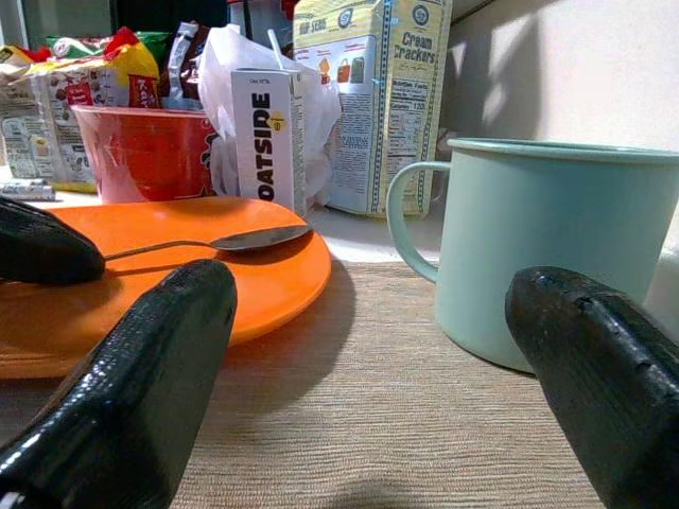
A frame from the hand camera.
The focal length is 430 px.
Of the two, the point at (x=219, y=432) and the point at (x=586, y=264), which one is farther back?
The point at (x=586, y=264)
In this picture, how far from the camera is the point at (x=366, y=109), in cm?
34.0cm
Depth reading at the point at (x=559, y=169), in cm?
13.1cm
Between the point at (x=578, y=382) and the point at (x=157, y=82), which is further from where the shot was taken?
The point at (x=157, y=82)
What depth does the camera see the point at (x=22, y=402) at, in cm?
12.5cm
